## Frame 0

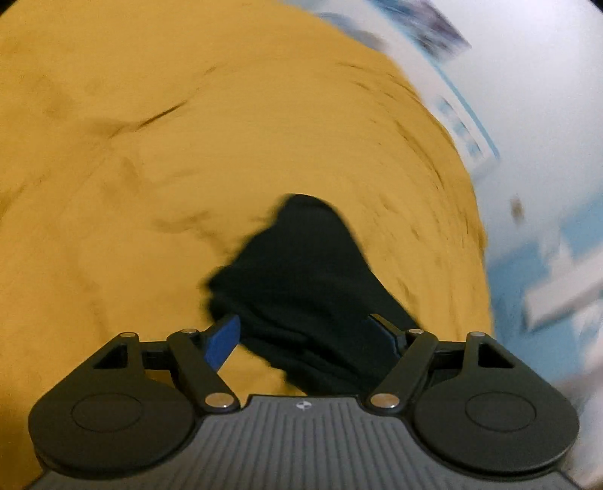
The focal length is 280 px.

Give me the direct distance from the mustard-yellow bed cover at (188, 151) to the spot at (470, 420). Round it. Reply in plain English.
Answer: Just about 33 centimetres.
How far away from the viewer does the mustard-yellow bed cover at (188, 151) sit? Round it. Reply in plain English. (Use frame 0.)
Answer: Its depth is about 28 centimetres.
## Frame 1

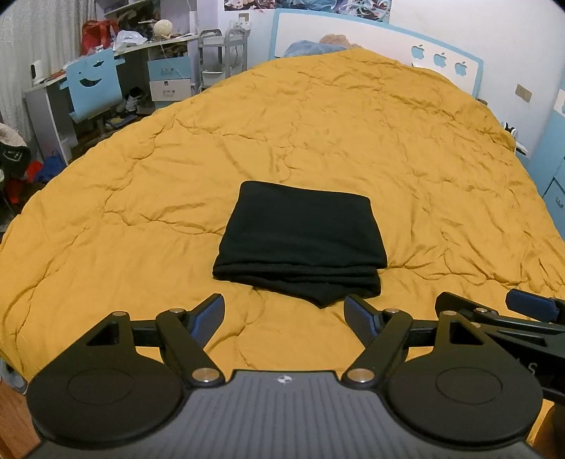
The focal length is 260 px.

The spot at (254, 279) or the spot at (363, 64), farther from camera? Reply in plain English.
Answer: Looks like the spot at (363, 64).
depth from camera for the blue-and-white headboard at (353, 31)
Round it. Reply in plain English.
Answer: The blue-and-white headboard at (353, 31) sits about 146 centimetres away.
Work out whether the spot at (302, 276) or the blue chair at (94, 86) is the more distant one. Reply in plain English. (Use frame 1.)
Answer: It's the blue chair at (94, 86).
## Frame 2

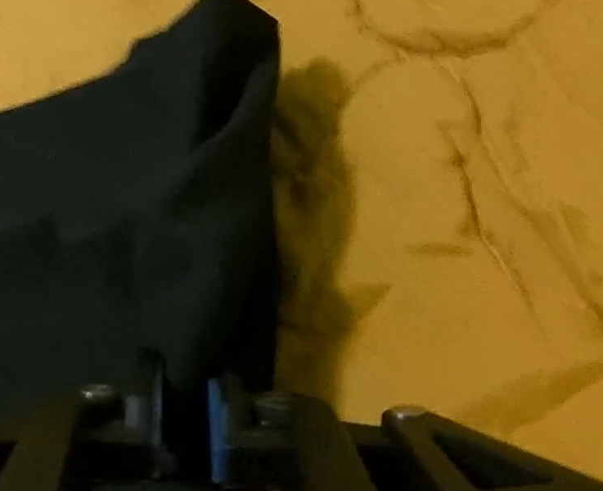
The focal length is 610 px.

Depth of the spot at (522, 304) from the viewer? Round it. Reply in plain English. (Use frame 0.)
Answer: Close to 153 centimetres.
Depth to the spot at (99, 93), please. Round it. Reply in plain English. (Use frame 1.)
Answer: Maybe 130 centimetres.
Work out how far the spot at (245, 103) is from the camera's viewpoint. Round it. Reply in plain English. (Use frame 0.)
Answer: That's 41 centimetres.
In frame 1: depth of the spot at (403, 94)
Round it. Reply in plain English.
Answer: The depth is 115 centimetres.
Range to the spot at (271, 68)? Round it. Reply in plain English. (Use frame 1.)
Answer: Close to 115 centimetres.
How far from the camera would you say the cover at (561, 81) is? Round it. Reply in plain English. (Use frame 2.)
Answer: Roughly 18 centimetres.
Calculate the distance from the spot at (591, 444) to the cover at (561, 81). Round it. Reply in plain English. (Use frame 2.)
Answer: Roughly 11 centimetres in a straight line.
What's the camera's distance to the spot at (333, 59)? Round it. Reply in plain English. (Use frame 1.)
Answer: 125 centimetres from the camera.
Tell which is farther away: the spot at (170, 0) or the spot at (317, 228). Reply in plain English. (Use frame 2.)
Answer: That would be the spot at (170, 0).
